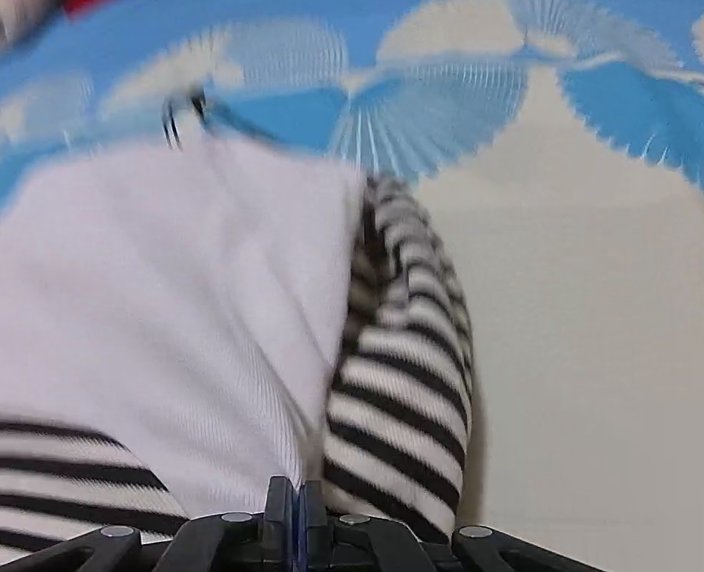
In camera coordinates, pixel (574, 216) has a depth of 12.3 in.
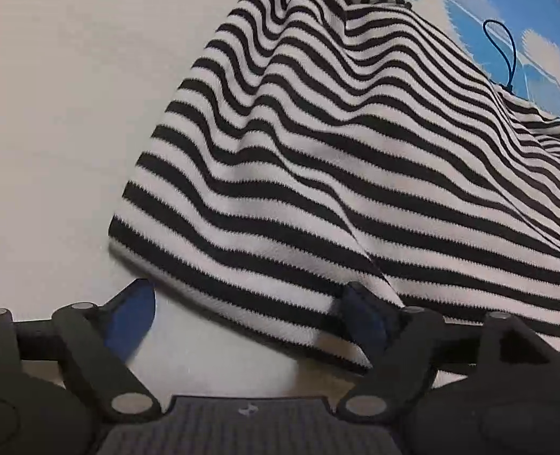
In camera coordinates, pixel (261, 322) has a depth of 6.2 in.
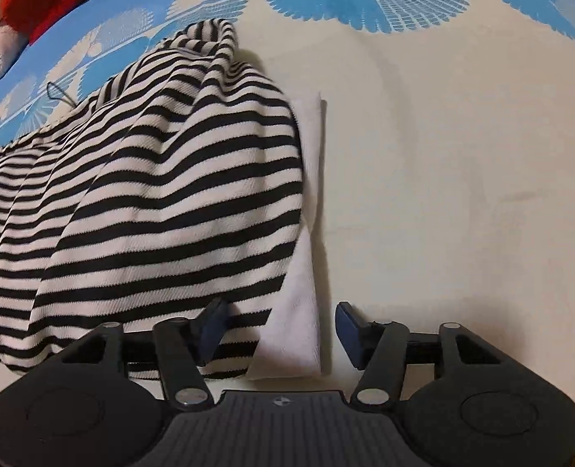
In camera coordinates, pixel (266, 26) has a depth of 10.8 in.
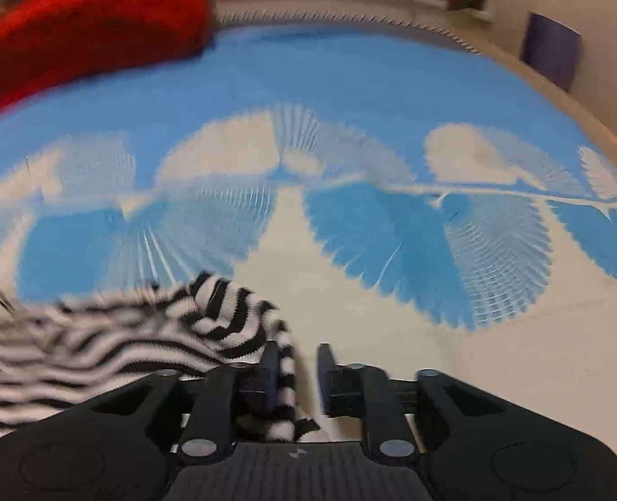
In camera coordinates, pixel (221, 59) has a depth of 21.5 in.
